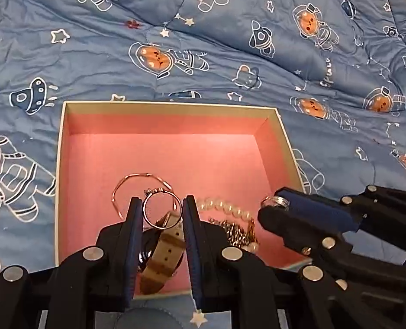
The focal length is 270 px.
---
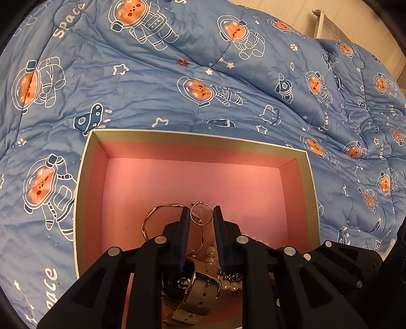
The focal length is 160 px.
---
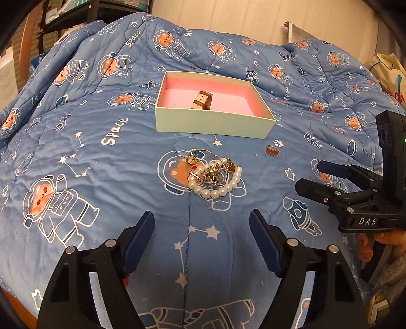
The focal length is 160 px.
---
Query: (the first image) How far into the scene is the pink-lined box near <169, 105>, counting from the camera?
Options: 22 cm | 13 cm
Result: 22 cm
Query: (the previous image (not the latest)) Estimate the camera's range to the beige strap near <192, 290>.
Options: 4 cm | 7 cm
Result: 7 cm
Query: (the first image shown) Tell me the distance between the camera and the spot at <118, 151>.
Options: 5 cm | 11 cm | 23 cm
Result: 23 cm
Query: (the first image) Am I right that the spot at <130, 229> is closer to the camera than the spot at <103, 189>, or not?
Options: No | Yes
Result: Yes
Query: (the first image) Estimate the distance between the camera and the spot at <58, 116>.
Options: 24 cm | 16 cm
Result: 24 cm
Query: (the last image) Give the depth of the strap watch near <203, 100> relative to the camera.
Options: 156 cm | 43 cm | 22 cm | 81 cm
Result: 22 cm
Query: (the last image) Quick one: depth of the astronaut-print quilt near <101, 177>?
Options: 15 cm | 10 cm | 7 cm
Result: 15 cm
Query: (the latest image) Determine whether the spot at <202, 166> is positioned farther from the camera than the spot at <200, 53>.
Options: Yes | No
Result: No
